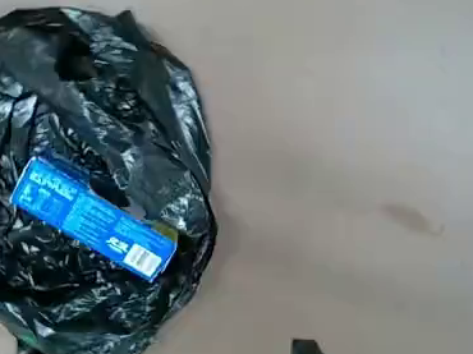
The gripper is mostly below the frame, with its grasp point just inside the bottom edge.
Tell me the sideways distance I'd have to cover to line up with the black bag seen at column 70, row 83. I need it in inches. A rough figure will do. 3 inches to the left.
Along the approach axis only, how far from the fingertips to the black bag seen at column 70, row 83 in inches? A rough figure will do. Approx. 12 inches.
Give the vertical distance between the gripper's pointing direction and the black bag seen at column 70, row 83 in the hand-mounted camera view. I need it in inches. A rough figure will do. 4 inches up.
